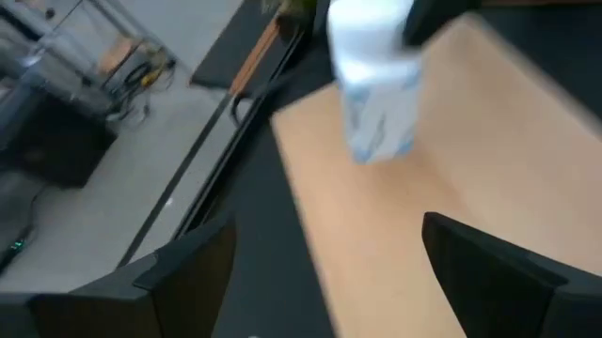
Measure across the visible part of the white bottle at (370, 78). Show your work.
Real size ≈ 3.9 cm
Edge pixels: (338, 82), (420, 73)
Size in the image = sqrt((420 - 338)^2 + (82 - 73)^2) = 82 px
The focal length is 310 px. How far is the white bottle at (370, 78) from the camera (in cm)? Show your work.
Depth = focal length * real size / size in the image = 310 * 3.9 / 82 = 14.7 cm
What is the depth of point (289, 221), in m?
0.41
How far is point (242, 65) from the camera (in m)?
2.08
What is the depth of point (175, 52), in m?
2.56
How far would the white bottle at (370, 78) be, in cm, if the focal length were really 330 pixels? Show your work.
Depth = focal length * real size / size in the image = 330 * 3.9 / 82 = 15.7 cm
